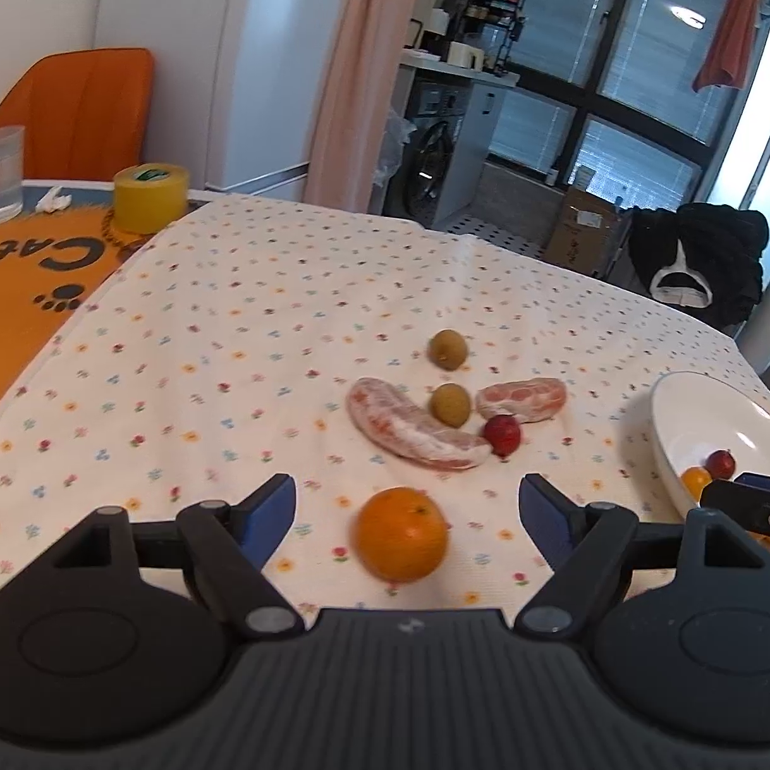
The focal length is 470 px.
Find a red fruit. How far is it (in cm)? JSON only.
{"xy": [500, 432], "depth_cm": 27.4}
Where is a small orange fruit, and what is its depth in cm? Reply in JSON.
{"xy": [696, 477], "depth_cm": 27.0}
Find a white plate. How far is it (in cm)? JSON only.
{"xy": [700, 415], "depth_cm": 34.1}
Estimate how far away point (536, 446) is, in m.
0.294
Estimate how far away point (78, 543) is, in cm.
7.1
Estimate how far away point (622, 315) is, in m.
0.495
